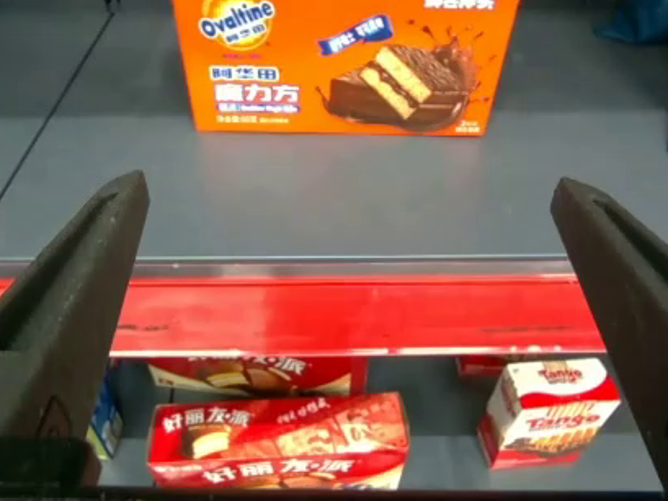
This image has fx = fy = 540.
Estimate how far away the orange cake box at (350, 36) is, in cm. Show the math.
Real span ≈ 17.7 cm
Endpoints: (178, 35), (508, 38)
Apparent span = √((508 − 178)² + (38 − 35)²) = 330 px
Distance from the camera = focal length × real span ÷ apparent span = 540 × 17.7 ÷ 330 = 29.0 cm
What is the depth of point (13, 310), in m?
0.08
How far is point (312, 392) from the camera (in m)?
0.61
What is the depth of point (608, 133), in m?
0.34
